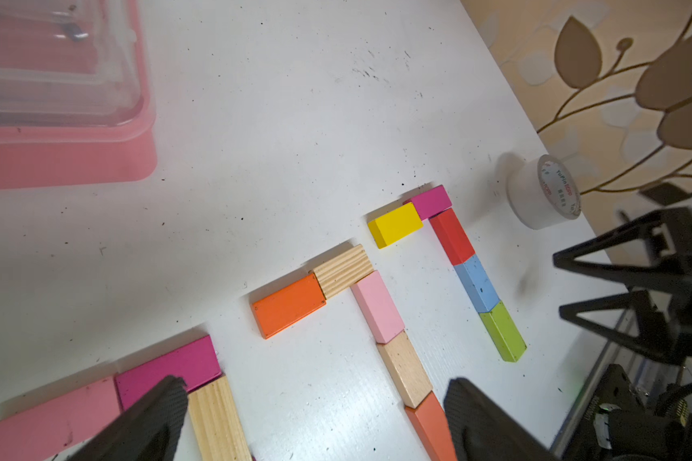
Looking at the image, is the red block at (446,225) situated on the gripper's left or right?
Right
Looking at the image, is the green block at (497,321) situated on the gripper's left or right?
Right
Looking at the image, is the yellow block at (398,223) situated on the gripper's left or right?
Right
Looking at the image, is the magenta block at (190,363) situated on the gripper's left or right?
Left
Looking at the image, is the blue block at (470,272) situated on the gripper's left or right?
Right
Tell me how much farther the gripper must advance to line up with the magenta block at (190,363).
0.070 metres
